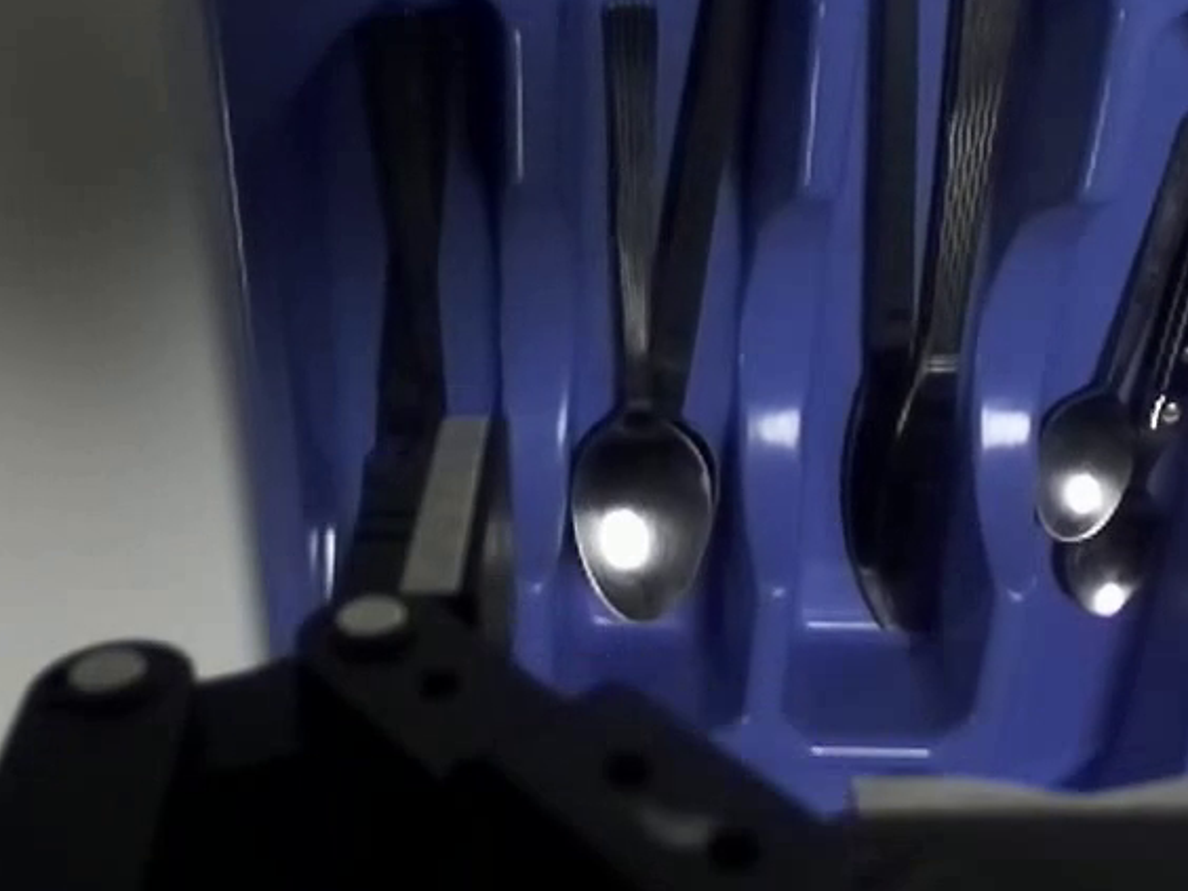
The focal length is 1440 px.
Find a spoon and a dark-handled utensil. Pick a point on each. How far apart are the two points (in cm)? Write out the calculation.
Spoon: pixel (1085, 443), depth ≈ 39.7 cm
Dark-handled utensil: pixel (898, 447), depth ≈ 40.3 cm
Difference in the image plane ≈ 5.1 cm
Depth difference = 40.3 − 39.7 = 0.6 cm
Total distance = √(difference in the image plane² + depth difference²) = √(5.1² + 0.6²) = 5.1 cm
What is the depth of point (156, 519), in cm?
44.1
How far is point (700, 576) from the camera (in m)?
0.423
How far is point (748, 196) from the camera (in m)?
0.375
